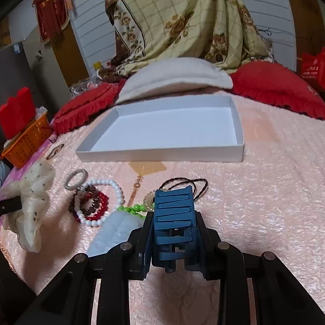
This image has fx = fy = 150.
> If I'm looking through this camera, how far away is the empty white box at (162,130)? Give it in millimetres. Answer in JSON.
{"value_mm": 327}
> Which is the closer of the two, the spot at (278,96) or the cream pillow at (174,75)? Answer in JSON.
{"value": "spot at (278,96)"}
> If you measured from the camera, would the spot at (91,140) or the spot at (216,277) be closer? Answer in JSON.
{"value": "spot at (216,277)"}
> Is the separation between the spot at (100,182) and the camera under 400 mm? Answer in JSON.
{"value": true}
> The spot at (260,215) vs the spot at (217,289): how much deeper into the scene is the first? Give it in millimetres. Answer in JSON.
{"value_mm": 44}
